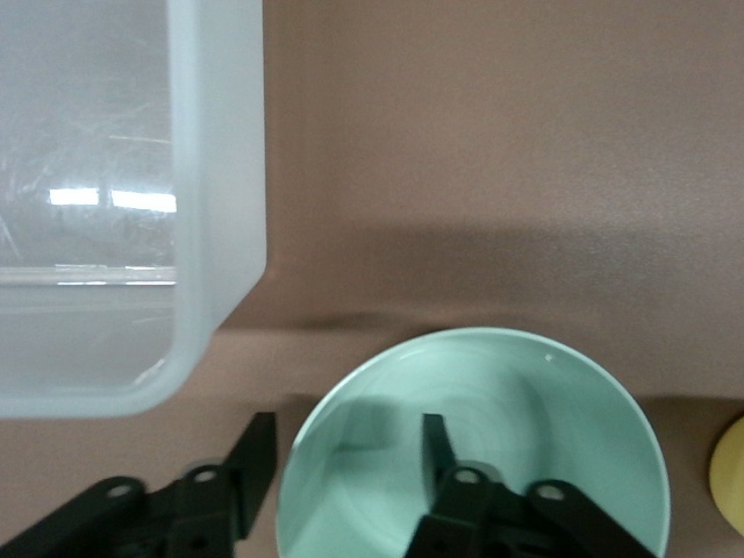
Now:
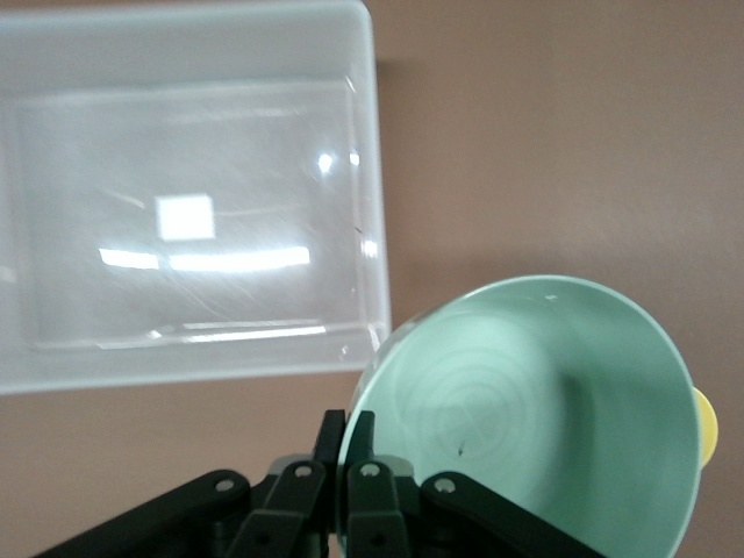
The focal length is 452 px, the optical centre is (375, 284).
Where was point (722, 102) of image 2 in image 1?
out of view
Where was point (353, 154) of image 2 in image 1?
out of view
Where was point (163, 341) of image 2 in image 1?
out of view
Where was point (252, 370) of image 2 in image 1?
out of view
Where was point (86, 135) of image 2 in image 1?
out of view
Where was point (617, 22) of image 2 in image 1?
out of view
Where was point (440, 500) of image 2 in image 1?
on the gripper
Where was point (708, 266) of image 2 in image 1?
out of view
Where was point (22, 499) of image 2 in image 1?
out of view
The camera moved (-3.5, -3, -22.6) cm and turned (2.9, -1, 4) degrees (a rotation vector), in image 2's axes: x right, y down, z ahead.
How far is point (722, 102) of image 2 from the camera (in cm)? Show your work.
Same point in image 1: out of view, so can't triangulate
Depth: about 39.6 cm
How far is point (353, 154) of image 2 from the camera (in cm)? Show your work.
Same point in image 1: out of view, so can't triangulate
Depth: about 38.7 cm
